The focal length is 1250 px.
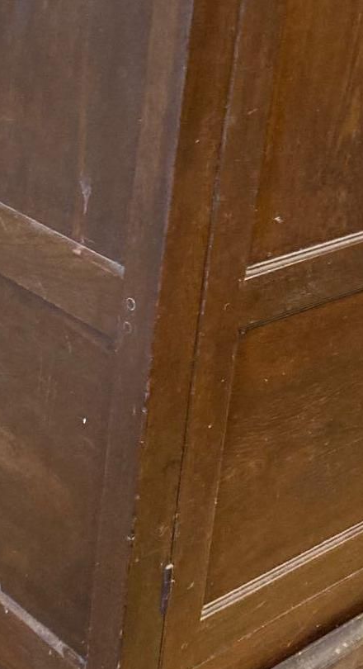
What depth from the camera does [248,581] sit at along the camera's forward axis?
52.6 inches

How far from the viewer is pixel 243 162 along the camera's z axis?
1.06 m

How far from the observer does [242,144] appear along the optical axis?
41.4 inches

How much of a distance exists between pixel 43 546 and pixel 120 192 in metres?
0.41

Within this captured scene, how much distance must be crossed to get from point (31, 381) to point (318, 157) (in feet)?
1.19

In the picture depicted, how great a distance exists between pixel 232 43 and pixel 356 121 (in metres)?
0.21

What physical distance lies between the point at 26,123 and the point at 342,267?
0.33 metres

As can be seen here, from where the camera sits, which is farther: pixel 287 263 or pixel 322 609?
pixel 322 609

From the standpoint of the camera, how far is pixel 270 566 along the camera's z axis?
1.35m

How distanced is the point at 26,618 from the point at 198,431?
0.32 m

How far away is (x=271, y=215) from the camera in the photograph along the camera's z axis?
1.13 meters

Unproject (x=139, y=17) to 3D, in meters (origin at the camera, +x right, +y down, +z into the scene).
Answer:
(-0.03, -0.26, 1.02)

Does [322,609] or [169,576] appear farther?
[322,609]

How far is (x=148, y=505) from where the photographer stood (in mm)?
1163

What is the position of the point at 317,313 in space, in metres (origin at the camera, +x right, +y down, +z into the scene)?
(0.13, -0.02, 1.23)

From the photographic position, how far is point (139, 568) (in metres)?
1.19

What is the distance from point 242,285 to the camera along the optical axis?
3.69ft

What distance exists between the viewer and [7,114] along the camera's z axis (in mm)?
1191

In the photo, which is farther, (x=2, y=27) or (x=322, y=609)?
(x=322, y=609)

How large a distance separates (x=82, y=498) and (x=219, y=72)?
45 cm

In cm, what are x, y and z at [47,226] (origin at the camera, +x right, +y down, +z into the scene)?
(-13, -10, 117)
